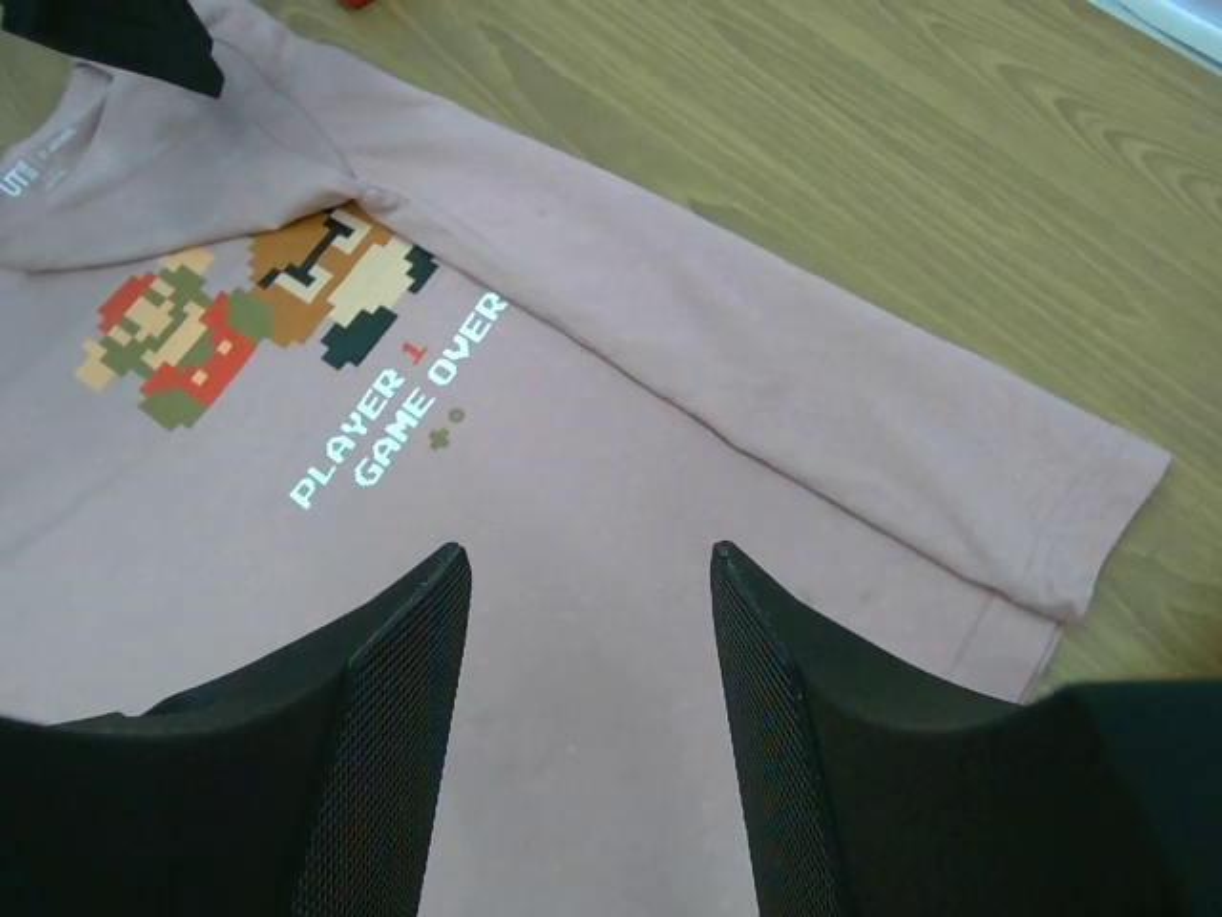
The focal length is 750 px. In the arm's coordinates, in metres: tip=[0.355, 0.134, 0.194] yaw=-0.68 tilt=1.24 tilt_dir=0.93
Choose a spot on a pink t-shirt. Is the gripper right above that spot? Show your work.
Pink t-shirt: at (333, 329)
Going straight down, the gripper lands at: (651, 658)
Offset right in the image ≈ -0.160 m
Offset up in the image ≈ 0.170 m
Image right, in the arm's axes = (cos(yaw), sin(yaw)) = (cos(-0.68), sin(-0.68)) = (0.778, -0.629)
Image up, in the arm's axes = (-sin(yaw), cos(yaw)) = (0.629, 0.778)
Move = offset right * image right + offset up * image up = -0.160 * (0.778, -0.629) + 0.170 * (0.629, 0.778) = (-0.018, 0.233) m
Goal = tip + move = (0.355, 0.134) + (-0.018, 0.233) = (0.337, 0.367) m
Distance to move = sqrt((-0.018)^2 + 0.233^2) = 0.234 m
Lined up (within 0.02 m)? 0.234 >= 0.02, so no
